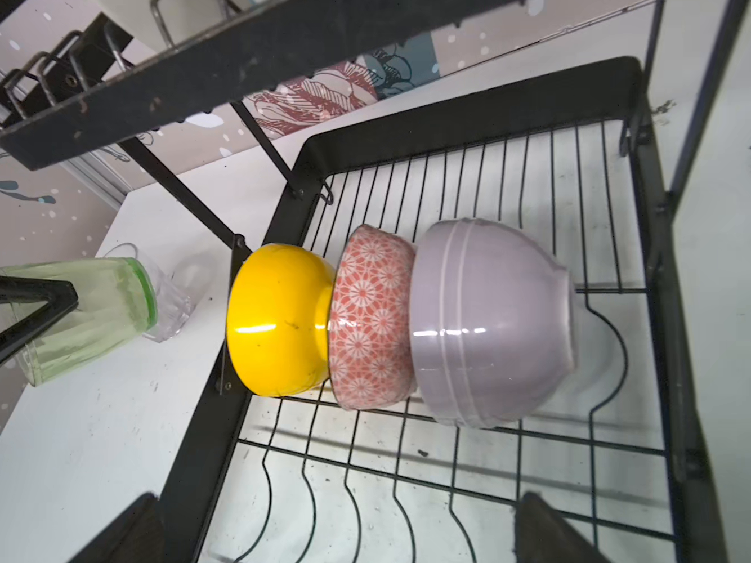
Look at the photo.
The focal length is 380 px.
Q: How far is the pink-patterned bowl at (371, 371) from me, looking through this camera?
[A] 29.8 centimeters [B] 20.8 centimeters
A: [B] 20.8 centimeters
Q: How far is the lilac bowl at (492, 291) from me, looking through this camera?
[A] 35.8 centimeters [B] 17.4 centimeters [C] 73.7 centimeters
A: [B] 17.4 centimeters
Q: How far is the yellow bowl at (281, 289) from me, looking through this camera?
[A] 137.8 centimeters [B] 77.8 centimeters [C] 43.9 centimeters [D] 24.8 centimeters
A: [D] 24.8 centimeters
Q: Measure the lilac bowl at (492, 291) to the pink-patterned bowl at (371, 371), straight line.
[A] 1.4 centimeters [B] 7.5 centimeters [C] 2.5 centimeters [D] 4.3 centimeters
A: [B] 7.5 centimeters
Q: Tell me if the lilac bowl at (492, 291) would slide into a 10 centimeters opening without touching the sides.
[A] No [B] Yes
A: [B] Yes
